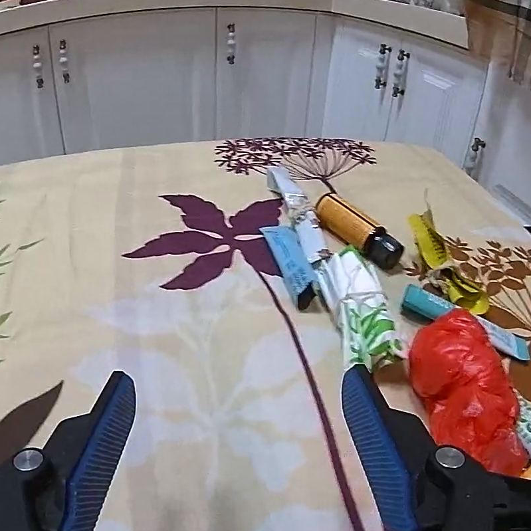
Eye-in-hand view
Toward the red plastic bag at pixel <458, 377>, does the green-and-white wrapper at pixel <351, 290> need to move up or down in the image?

down

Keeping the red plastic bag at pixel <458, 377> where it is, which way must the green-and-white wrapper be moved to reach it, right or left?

right

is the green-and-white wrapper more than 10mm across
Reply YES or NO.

YES.

